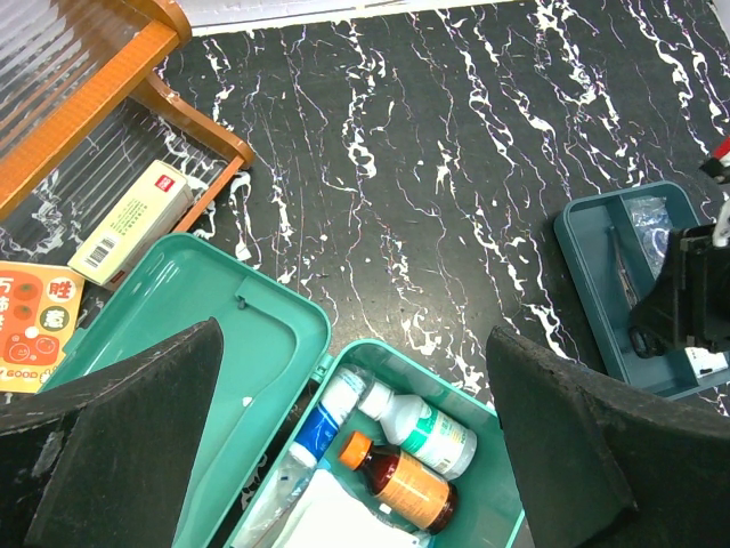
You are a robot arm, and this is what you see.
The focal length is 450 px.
Q1. Can I get the width of the orange-capped brown bottle at (402, 482)?
A1. Roughly 4.0 centimetres

Q2. Okay, and how long is the orange-capped brown bottle at (402, 482)?
A2. Roughly 9.9 centimetres

Q3. Looking at the white-capped bottle at (414, 425), how wide is it?
A3. Roughly 4.2 centimetres

